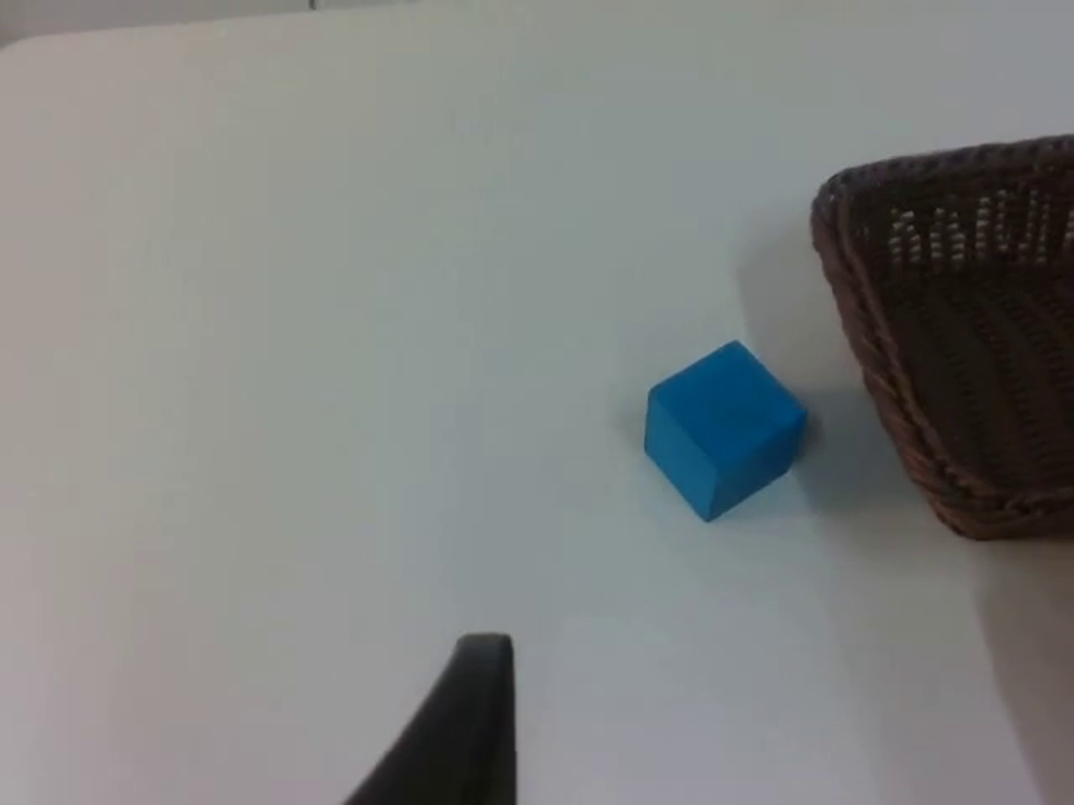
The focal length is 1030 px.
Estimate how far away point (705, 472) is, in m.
0.429
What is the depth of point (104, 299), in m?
0.545
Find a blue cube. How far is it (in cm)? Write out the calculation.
Pixel: (725, 426)
Opposite edges: (666, 473), (777, 381)
Apparent span = sqrt((777 - 666)**2 + (473 - 381)**2) = 144 px
True span ~ 6.4 cm
Depth = focal length * true span / apparent span = 1030 * 6.4 / 144 = 45.8 cm
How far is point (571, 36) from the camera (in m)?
0.653
